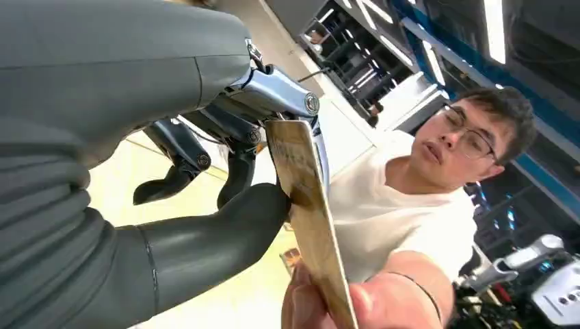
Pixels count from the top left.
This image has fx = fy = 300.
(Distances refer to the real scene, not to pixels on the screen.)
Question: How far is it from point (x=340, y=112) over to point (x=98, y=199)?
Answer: 37.4 centimetres

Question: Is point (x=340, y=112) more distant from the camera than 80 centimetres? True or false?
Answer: false

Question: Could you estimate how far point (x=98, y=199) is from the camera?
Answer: 31.9 centimetres

